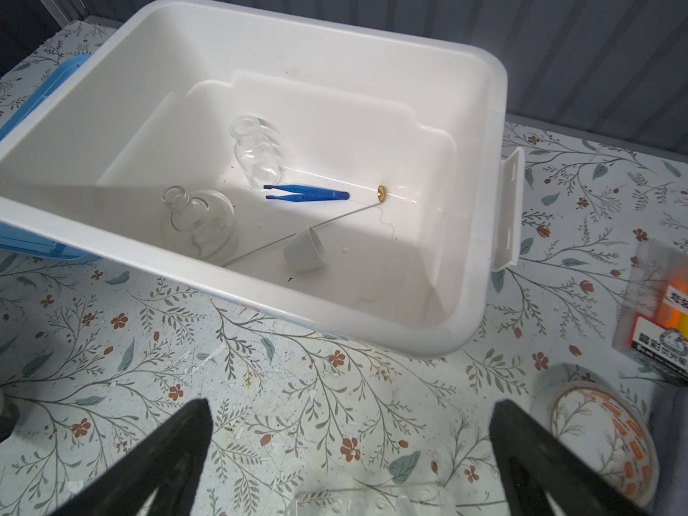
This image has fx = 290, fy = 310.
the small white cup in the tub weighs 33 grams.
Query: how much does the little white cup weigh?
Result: it weighs 33 grams.
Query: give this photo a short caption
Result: small lab items in a white tub
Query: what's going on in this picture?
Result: a white plastic tub holding clear glassware, blue tweezers, a thin rod and a small white cup sits on a flower-patterned surface, with dark gripper fingers in the foreground.
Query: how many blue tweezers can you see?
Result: there's one pair of blue tweezers.
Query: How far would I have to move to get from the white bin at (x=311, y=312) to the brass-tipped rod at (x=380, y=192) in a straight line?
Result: roughly 25.6 centimetres
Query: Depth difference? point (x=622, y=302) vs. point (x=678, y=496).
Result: roughly 9.3 centimetres
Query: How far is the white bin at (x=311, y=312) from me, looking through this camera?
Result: roughly 14.7 centimetres
